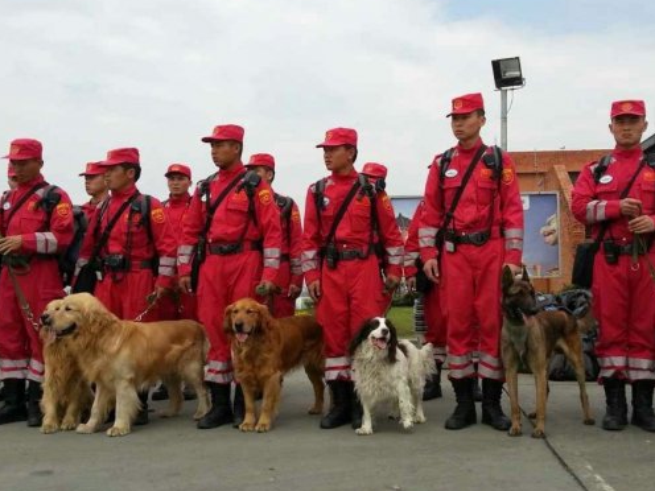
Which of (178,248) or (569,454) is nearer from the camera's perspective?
(569,454)

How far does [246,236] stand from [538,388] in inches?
108

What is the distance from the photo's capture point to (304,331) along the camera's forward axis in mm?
6799

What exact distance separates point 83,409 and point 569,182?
2171cm

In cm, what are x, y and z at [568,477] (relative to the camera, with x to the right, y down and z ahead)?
(143, 138, 433)

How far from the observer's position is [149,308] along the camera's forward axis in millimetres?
7234

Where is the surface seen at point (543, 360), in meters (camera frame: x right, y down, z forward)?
(1.70, 0.91, 5.75)

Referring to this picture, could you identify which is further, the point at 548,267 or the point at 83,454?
the point at 548,267

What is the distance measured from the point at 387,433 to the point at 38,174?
4.02m

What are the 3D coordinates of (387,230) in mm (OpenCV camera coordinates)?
(526, -132, 6471)

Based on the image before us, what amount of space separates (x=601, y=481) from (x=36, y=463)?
367cm

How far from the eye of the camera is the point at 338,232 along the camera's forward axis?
6.36m

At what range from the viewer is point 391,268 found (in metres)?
6.46

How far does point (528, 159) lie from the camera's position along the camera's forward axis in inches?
1116

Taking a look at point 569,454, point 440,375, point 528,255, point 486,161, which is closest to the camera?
point 569,454

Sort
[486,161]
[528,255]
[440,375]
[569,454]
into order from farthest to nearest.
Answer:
[528,255] → [440,375] → [486,161] → [569,454]

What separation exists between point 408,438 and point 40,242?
3.59 metres

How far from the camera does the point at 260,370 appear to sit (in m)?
6.18

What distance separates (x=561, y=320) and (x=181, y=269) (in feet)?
11.1

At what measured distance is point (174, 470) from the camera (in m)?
4.82

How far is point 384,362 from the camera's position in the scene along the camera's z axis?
607 centimetres

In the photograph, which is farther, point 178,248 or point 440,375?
point 440,375

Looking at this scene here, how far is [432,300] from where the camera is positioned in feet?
26.7
